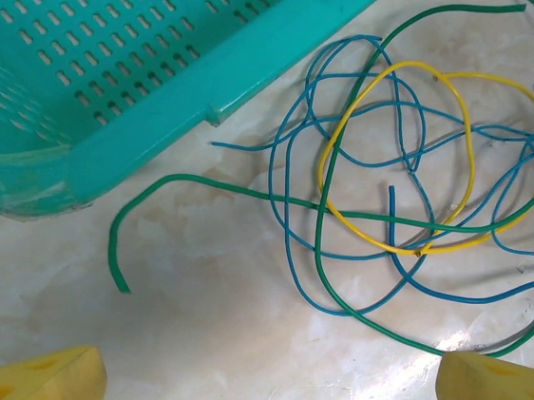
Which direction and how far sideways to align the fingertips with the teal basket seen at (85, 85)? With respect to the gripper tips, the lateral displacement of the teal basket is 9.8 cm to the left.
camera view, up or down, to get the fingers pointed at the teal basket For the jaws to point directly at the teal basket, the camera frame direction is up.
What's the camera's distance to the teal basket? Looking through the camera, the teal basket is about 19.6 cm away.
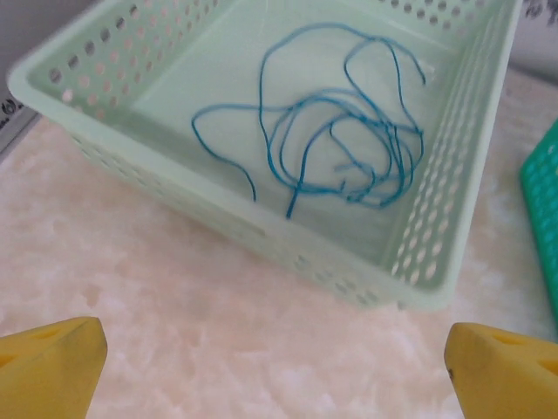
Which direction and how far sideways to align the fingertips with the teal basket seen at (539, 170)? With respect to the gripper tips, the lateral displacement of the teal basket seen at (539, 170) is 21.9 cm to the right.
camera view, up or down, to get the fingers pointed at the pale green basket seen at (125, 78) For the jaws to point directly at the pale green basket seen at (125, 78), the camera frame direction is up.
What's the camera's distance to the teal basket seen at (539, 170)? Looking through the camera, the teal basket seen at (539, 170) is about 28.1 cm away.
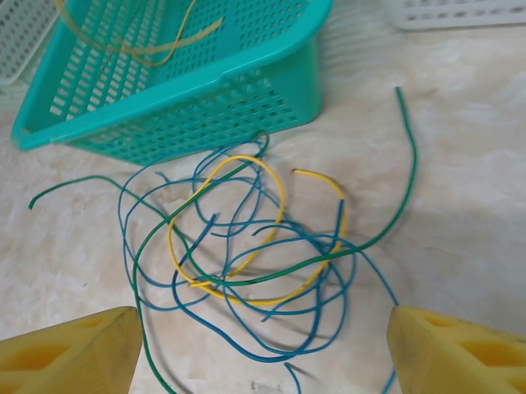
Which direction and how far sideways to align the fingertips with the teal basket seen at (245, 81)? With respect to the gripper tips, the lateral displacement of the teal basket seen at (245, 81) is 1.1 cm to the left.
camera view, up or down, to get the fingers pointed at the teal basket seen at (245, 81) For the jaws to point directly at the teal basket seen at (245, 81), the camera frame direction is up.
What's the camera's distance to the white basket seen at (409, 14)? Looking through the camera, the white basket seen at (409, 14) is about 23.0 cm away.
